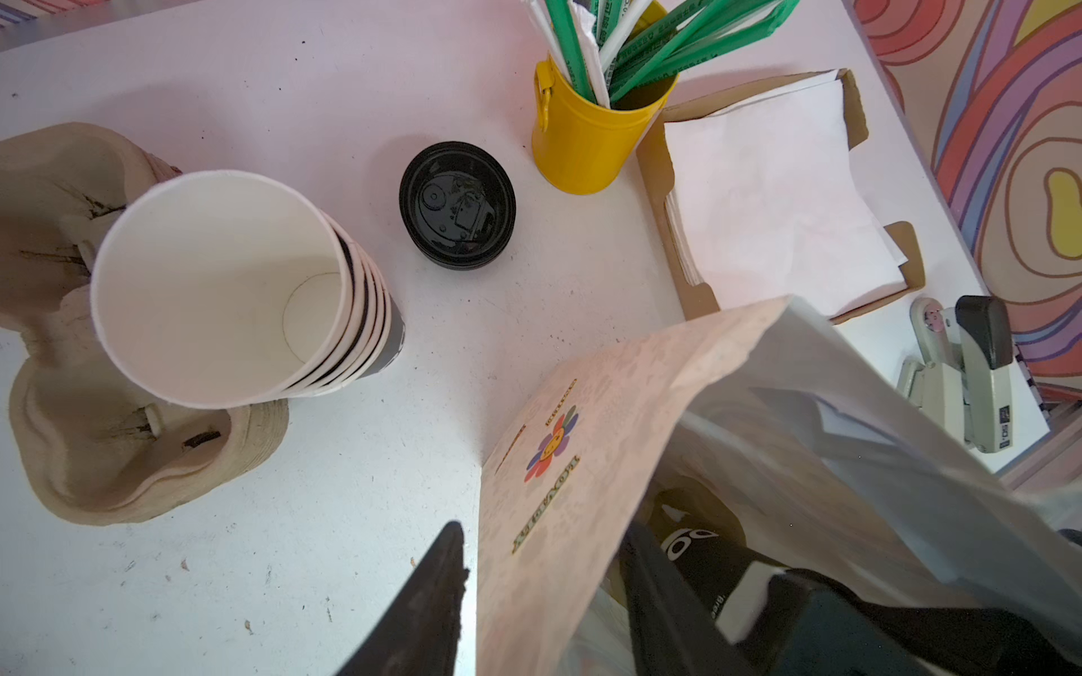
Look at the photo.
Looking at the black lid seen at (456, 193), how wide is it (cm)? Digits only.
9.1
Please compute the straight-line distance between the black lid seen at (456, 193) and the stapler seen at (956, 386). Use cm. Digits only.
50.2
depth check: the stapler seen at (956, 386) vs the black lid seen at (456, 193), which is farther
stapler
